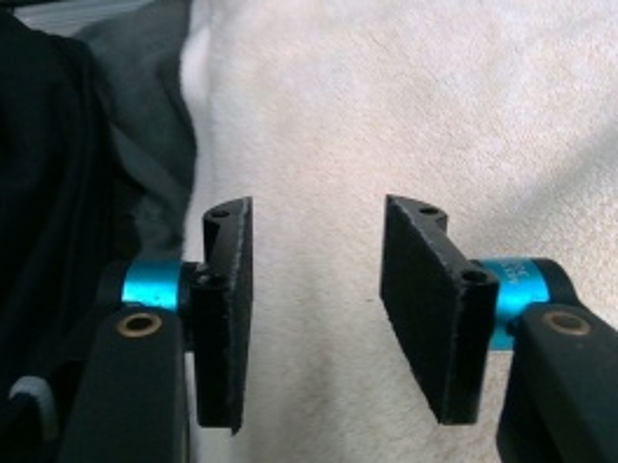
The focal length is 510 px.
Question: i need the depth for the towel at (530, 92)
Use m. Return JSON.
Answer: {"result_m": 0.197}

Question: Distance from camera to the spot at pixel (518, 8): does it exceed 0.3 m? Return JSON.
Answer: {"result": false}

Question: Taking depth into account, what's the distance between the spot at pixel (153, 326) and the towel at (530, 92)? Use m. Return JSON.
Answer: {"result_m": 0.177}

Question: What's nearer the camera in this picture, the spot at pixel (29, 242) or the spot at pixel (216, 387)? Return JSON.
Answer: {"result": "spot at pixel (216, 387)"}

